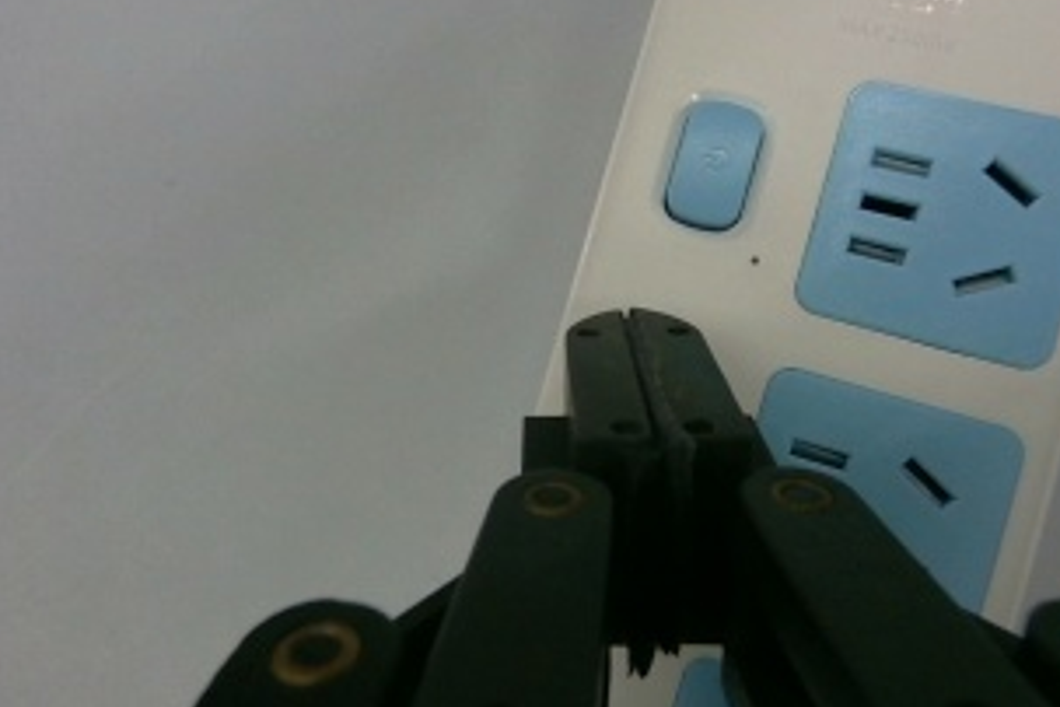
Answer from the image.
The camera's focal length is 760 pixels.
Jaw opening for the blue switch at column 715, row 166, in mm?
Probably around 11 millimeters.
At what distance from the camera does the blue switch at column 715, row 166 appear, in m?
0.109 meters.
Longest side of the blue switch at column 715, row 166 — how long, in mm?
Looks like 19 millimeters.
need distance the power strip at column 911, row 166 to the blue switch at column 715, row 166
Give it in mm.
Close to 27 millimeters.
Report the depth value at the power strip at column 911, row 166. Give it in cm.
That's 10.5 centimeters.
